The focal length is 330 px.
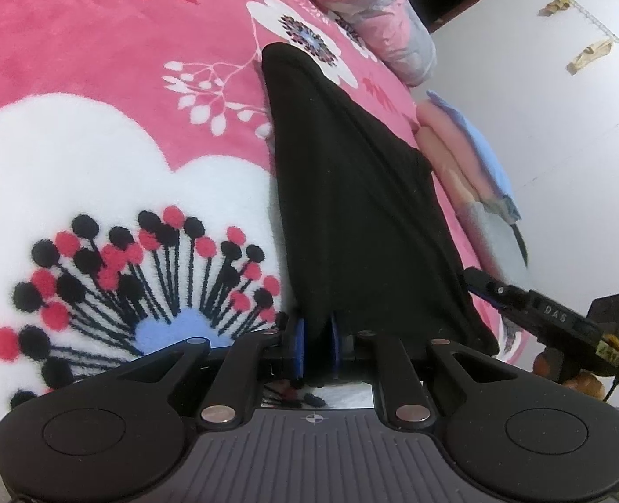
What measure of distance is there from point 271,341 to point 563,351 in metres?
0.282

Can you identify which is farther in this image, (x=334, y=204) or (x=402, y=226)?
(x=402, y=226)

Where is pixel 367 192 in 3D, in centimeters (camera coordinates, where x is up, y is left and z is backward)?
(4.4, -4.4, -24.3)

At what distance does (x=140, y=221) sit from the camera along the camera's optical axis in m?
0.119

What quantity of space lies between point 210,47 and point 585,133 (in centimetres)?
165.7

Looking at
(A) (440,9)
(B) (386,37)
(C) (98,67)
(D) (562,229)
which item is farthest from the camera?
(A) (440,9)

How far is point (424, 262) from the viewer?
0.836ft

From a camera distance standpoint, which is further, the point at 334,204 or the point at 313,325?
the point at 334,204

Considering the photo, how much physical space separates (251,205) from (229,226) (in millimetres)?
23

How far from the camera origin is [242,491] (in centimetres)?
4.1

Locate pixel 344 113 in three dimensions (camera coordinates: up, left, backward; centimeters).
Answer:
(12.0, -3.0, -27.0)

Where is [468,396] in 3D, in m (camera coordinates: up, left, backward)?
(-0.033, -0.036, -0.063)

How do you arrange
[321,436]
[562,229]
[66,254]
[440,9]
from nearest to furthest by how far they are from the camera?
1. [321,436]
2. [66,254]
3. [562,229]
4. [440,9]

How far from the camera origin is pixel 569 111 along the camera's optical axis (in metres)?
1.127

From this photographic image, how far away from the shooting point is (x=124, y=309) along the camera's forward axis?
0.324ft

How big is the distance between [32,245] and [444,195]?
611 mm

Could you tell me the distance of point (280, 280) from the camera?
6.29 inches

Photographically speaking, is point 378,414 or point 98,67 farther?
point 98,67

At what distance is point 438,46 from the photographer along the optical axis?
1.695 m

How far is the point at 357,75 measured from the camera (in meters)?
0.566

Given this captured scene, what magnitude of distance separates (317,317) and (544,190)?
155.5 cm

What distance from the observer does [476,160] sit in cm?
55.1

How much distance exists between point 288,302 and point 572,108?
175.3 cm
